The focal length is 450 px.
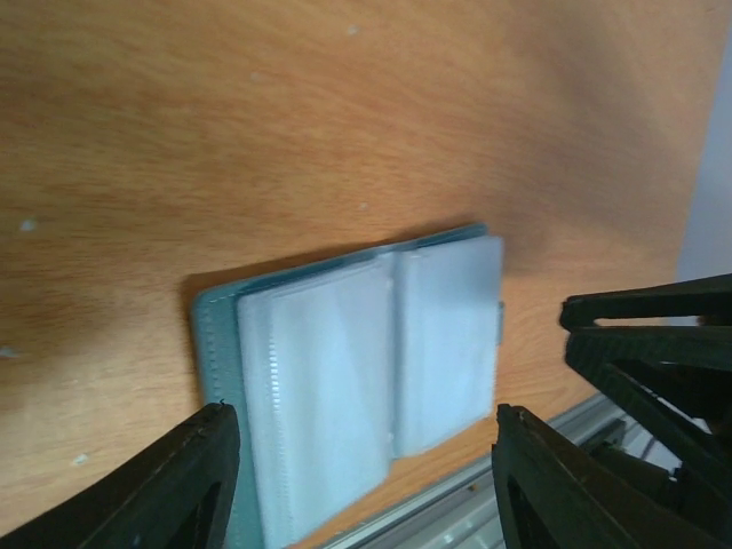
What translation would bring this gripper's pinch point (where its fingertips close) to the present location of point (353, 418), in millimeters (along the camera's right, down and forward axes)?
(-4, 22, 76)

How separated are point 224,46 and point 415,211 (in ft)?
0.329

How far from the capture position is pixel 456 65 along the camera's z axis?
19.6 centimetres

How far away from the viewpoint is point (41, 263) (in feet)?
0.333

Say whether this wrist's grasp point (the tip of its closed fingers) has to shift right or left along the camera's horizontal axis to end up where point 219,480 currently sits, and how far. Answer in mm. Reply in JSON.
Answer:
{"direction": "left", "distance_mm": 27}

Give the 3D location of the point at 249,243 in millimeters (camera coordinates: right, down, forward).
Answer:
(-35, -9, 139)

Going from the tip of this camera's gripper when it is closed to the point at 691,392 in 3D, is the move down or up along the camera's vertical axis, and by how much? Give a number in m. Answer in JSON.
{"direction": "down", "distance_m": 0.019}

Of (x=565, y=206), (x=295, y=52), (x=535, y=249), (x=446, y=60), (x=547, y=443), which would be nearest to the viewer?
(x=547, y=443)

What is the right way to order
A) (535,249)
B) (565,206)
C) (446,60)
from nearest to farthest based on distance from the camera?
1. (446,60)
2. (535,249)
3. (565,206)

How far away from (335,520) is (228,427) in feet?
0.430

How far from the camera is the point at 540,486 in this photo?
0.223 ft

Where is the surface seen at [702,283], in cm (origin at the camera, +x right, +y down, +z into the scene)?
(14.3, 0.5, 18.6)

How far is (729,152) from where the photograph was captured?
0.606 meters

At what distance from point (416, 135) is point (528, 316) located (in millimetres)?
165

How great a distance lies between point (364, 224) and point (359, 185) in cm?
1.5

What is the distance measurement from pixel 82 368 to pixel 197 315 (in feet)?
0.099

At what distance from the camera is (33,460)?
0.107 m

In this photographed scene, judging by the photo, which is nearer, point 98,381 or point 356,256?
point 98,381

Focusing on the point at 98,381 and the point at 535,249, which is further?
the point at 535,249

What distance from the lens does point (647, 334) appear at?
158 mm

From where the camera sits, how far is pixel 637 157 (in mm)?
403

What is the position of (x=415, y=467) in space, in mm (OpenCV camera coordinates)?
(28, 101, 230)

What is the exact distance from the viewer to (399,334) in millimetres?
184

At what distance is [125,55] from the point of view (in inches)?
4.18

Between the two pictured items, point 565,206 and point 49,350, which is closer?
point 49,350

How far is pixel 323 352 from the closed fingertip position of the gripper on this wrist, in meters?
0.062

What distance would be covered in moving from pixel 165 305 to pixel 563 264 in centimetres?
28.2
